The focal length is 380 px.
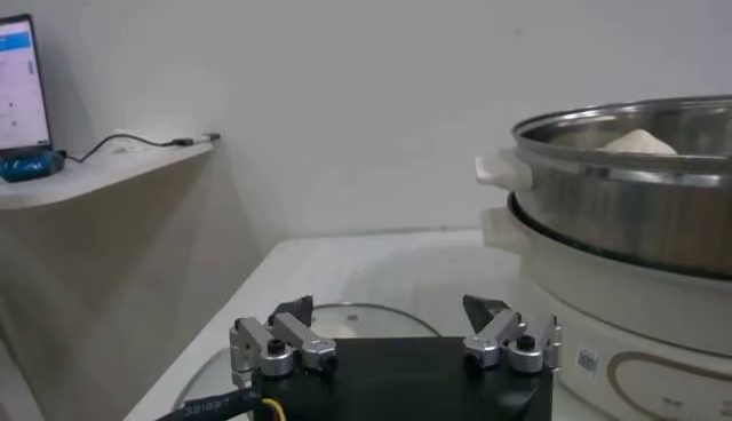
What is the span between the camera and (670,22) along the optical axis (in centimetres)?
54.9

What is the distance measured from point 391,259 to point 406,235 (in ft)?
0.317

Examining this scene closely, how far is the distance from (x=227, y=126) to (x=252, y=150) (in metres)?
0.064

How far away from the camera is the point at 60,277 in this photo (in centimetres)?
88.8

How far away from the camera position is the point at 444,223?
708 millimetres

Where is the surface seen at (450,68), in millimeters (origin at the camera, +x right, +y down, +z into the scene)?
(133, -242, 621)

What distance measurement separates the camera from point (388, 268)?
0.595 meters

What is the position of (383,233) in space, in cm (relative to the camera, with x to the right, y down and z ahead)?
(2.7, 3.8, 72.7)

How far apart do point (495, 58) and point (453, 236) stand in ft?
0.998

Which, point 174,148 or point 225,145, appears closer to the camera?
point 174,148

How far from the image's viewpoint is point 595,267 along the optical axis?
10.47 inches

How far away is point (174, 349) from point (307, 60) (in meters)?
0.747

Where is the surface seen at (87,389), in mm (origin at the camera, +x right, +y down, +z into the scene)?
(-761, 472, 1002)

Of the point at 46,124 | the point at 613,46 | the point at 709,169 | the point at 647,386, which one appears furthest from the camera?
the point at 46,124

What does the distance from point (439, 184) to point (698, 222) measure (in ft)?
1.577

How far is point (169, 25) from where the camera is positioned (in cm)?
66.6

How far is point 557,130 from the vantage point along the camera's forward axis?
41.6 cm

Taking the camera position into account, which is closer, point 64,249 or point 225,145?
point 225,145

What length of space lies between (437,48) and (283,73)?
0.270 metres

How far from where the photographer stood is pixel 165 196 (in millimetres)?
776

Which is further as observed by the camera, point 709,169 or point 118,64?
point 118,64

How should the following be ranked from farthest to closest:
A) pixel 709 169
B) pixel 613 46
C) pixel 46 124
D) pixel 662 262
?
pixel 46 124, pixel 613 46, pixel 662 262, pixel 709 169

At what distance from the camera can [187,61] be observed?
2.236 feet
